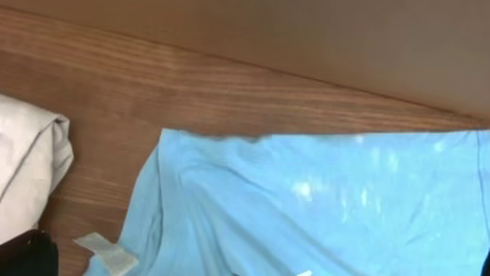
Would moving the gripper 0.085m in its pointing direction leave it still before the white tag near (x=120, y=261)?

yep

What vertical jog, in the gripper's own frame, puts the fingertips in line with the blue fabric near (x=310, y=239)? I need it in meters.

0.219m down

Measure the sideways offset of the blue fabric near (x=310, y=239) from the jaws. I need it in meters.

0.033m right

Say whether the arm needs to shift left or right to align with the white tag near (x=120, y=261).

left

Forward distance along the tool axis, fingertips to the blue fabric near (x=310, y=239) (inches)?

9.2in

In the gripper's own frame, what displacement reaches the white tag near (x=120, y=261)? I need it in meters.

0.128m left, 0.216m down and 0.205m forward

